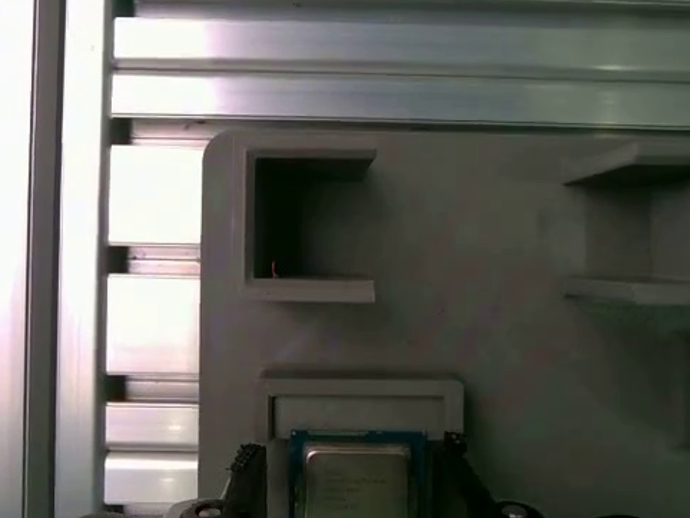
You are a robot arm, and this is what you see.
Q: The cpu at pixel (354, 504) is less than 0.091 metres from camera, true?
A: No
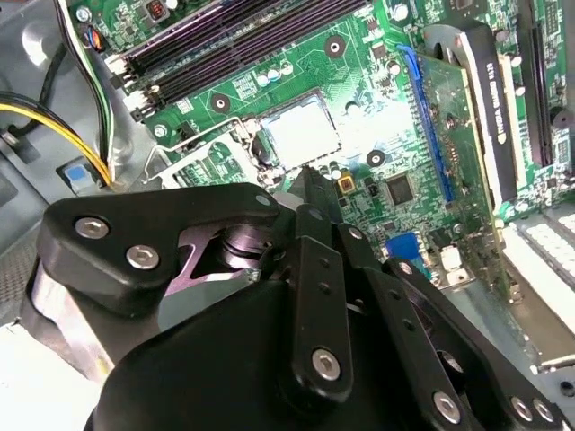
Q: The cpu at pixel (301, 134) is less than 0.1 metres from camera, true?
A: No
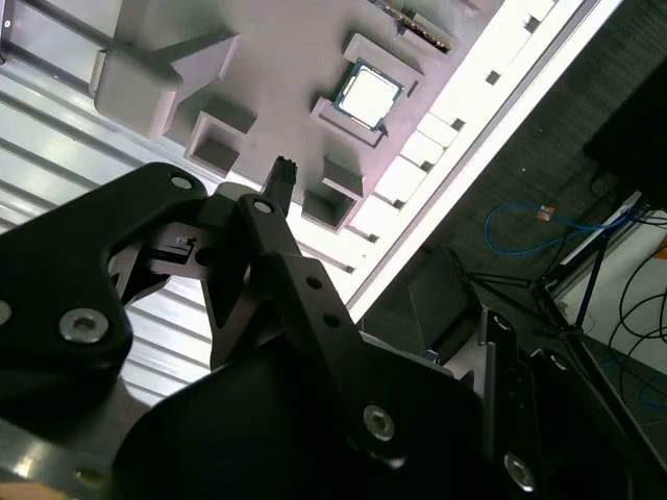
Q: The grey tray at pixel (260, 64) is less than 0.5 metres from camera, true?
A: Yes
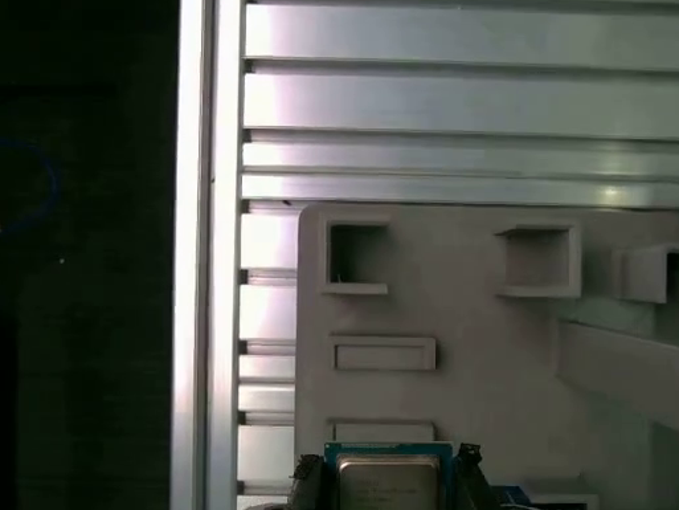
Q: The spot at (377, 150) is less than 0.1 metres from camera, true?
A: No
